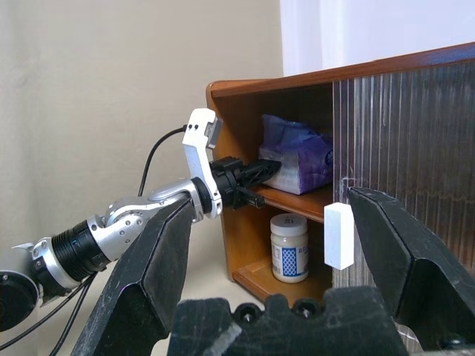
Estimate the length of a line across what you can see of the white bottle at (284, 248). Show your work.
Real span ~ 5.0 cm
Endpoints: (271, 249), (307, 247)
Span in the image = sqrt((307 - 271)**2 + (249 - 247)**2) = 36 px
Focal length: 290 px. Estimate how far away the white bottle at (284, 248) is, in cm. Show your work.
Distance from the camera = focal length * real span / span in the image = 290 * 5.0 / 36 = 40.3 cm
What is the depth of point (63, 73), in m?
0.649
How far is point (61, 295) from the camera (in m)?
0.293
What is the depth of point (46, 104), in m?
0.642
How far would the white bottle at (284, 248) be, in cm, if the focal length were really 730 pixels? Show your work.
Distance from the camera = focal length * real span / span in the image = 730 * 5.0 / 36 = 101.4 cm
